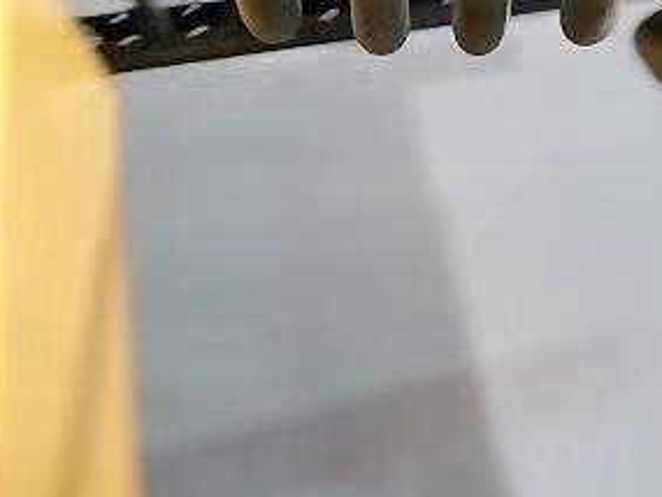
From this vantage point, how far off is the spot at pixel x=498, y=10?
About 17.5 cm.
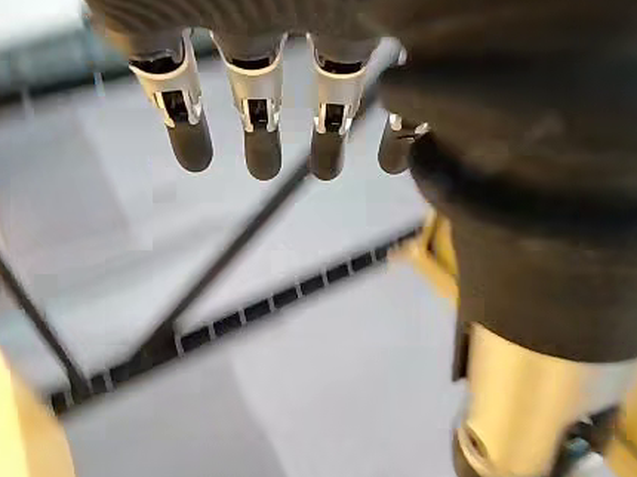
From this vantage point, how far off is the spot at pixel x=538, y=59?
About 5.0 cm.
